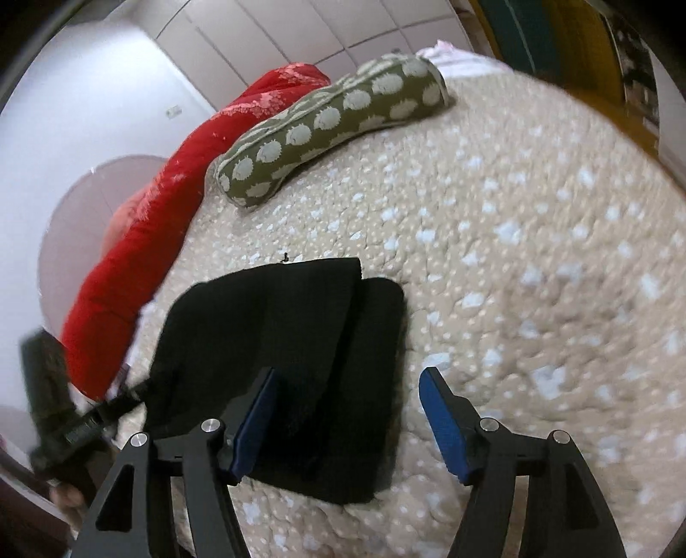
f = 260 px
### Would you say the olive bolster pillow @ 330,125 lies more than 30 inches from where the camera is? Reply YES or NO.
NO

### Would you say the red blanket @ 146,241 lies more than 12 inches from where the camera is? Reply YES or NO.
YES

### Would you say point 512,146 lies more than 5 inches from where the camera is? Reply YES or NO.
YES

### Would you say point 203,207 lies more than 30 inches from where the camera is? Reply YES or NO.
NO

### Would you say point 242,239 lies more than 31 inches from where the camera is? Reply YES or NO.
NO

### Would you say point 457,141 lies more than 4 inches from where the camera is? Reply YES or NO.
YES

